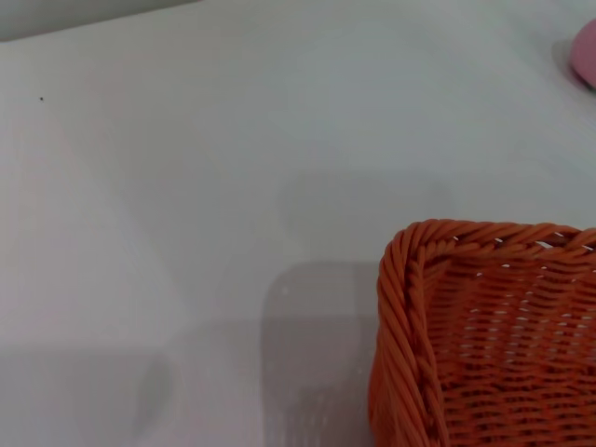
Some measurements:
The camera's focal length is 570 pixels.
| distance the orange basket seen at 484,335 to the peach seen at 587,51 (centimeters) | 23.3 |
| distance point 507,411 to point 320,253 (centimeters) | 11.4 |
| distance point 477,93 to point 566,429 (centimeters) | 22.2 |
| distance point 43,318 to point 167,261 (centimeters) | 6.1 |
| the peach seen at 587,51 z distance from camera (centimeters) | 38.1 |
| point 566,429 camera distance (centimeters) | 25.7 |
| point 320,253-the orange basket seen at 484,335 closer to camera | orange basket seen at 484,335 |
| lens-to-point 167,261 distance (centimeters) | 28.2 |
